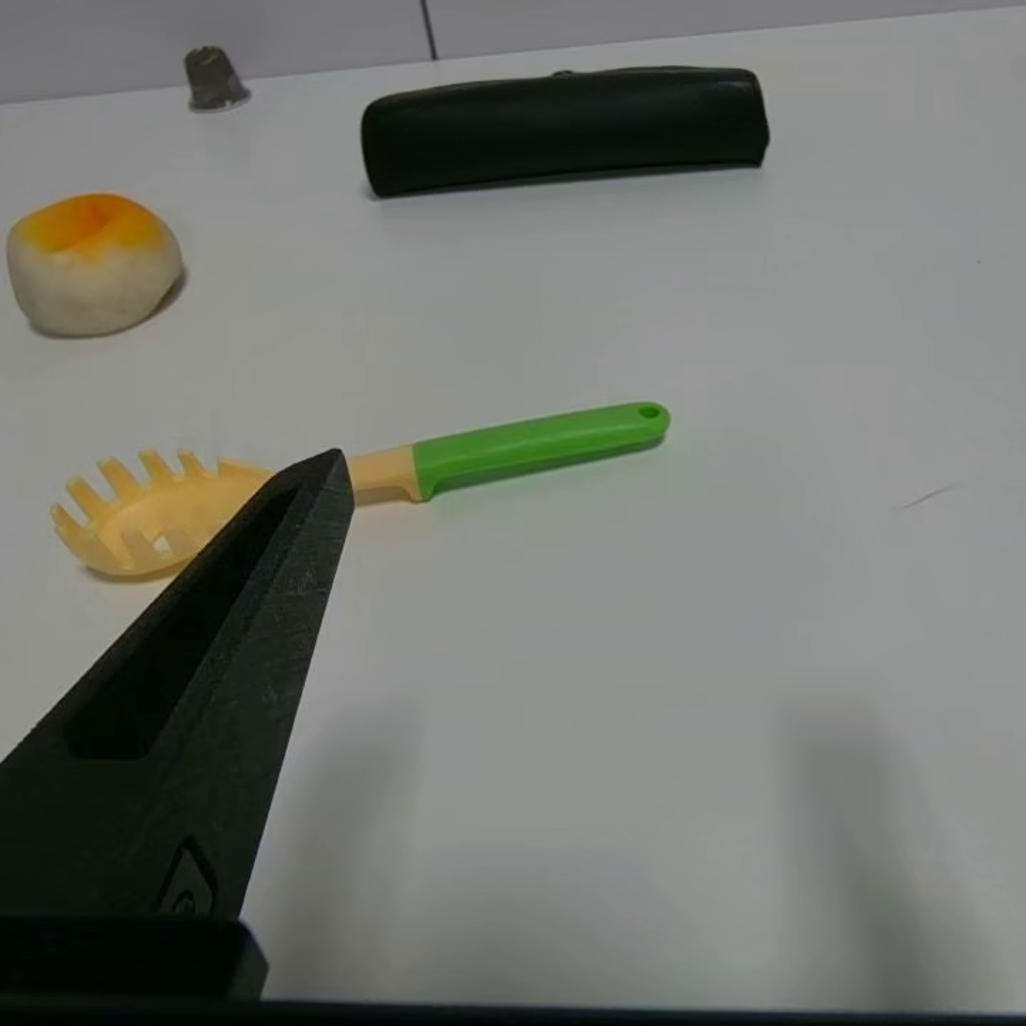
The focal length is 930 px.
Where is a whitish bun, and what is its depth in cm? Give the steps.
Position in the image: (91, 262)
Edges: (13, 291), (174, 238)
Size in pixels = √((174 − 13)² + (291 − 238)²) = 169 px
True size ≈ 6.6 cm
Depth = focal length × true size / size in pixels = 930 × 6.6 / 169 = 36.3 cm
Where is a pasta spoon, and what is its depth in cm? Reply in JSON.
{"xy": [529, 445], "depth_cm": 29.8}
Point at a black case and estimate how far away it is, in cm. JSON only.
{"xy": [563, 127], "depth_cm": 43.3}
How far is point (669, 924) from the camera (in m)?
0.20
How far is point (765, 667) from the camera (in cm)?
24.5
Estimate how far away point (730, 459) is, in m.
0.30
